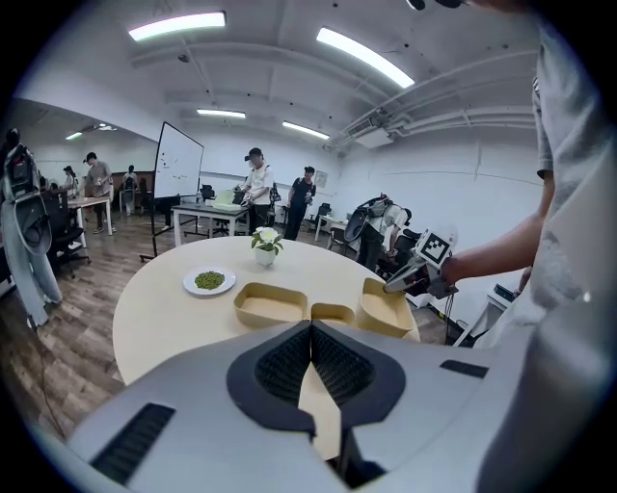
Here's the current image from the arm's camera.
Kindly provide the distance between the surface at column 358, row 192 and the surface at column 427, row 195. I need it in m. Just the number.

2.12

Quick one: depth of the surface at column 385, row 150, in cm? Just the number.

297

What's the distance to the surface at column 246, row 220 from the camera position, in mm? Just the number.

2691

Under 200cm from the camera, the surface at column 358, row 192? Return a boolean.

False

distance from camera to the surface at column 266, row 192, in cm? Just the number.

213

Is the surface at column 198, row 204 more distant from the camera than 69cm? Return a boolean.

True

